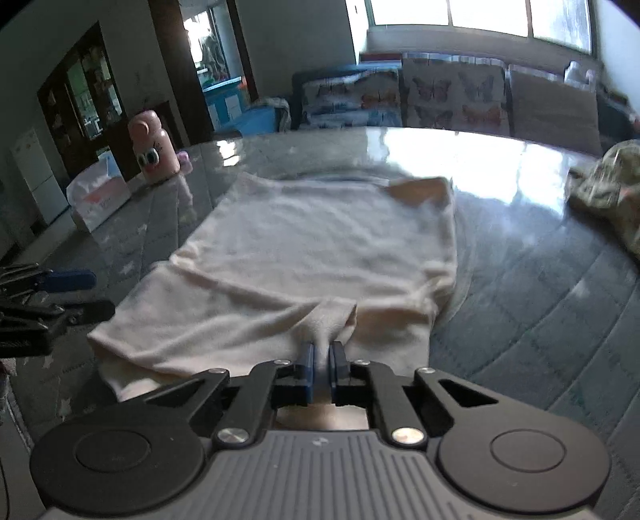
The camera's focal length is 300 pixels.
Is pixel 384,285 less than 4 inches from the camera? no
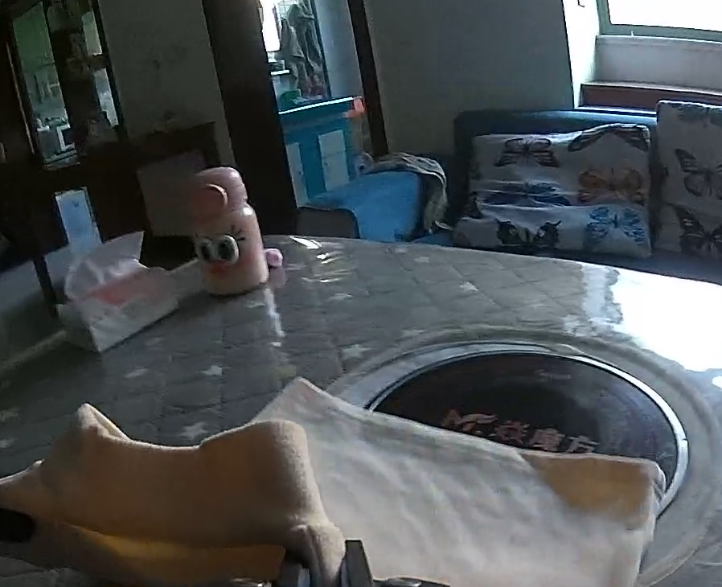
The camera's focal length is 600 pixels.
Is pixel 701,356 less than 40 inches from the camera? yes
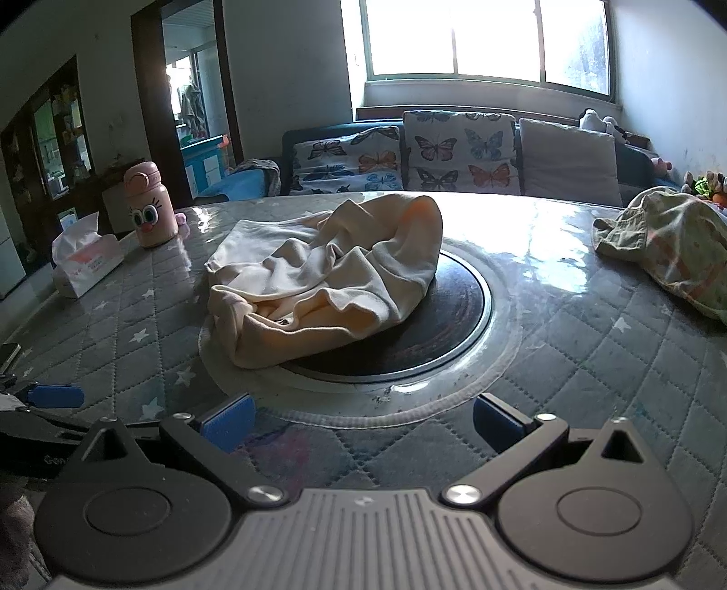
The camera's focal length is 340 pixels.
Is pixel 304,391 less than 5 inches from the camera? no
